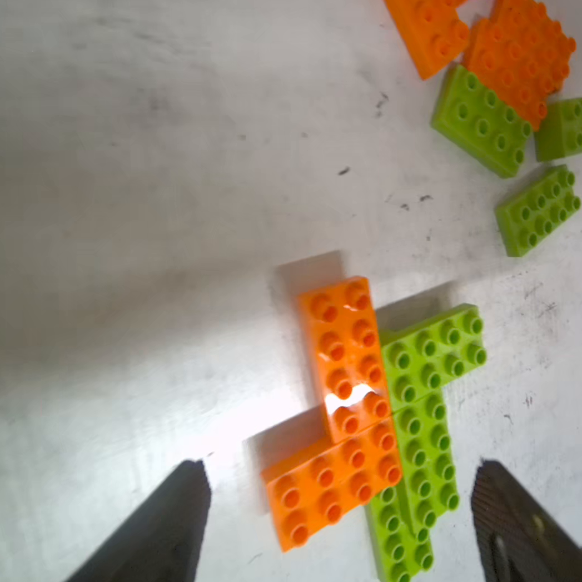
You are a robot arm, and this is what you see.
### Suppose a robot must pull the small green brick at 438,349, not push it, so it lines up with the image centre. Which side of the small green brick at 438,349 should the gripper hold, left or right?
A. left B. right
A.

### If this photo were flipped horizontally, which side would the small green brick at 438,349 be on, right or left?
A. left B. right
A.

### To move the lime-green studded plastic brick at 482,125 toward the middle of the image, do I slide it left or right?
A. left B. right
A.

